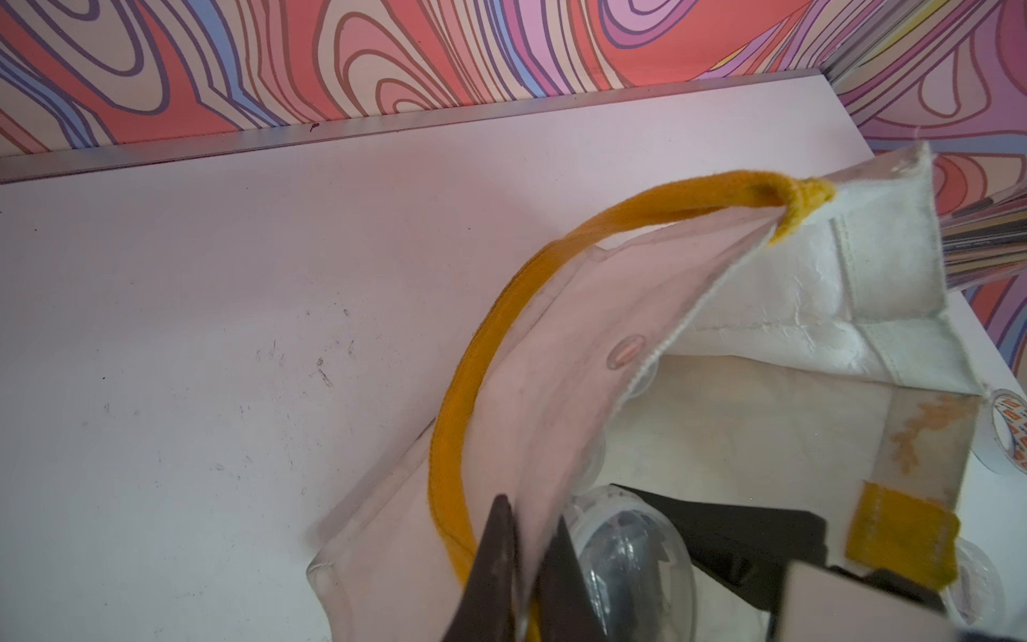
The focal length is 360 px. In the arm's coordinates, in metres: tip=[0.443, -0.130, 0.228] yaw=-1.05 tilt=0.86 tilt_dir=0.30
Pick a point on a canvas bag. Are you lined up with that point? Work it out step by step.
Canvas bag: at (889, 266)
Where the gripper would land if it went straight down: (450, 479)
Error right in the image ≈ 0.172 m
Error up in the image ≈ 0.089 m
Image right, in the arm's axes = (cos(yaw), sin(yaw)) = (cos(-1.05), sin(-1.05)) = (0.498, -0.867)
Image up, in the arm's axes = (-sin(yaw), cos(yaw)) = (0.867, 0.498)
Move = error right * image right + error up * image up = 0.172 * (0.498, -0.867) + 0.089 * (0.867, 0.498) = (0.163, -0.105) m
Goal = tip + move = (0.443, -0.130) + (0.163, -0.105) = (0.606, -0.235) m
Distance to move = sqrt(0.163^2 + (-0.105)^2) = 0.194 m
Lined up (within 0.02 m)? 0.194 >= 0.02, so no
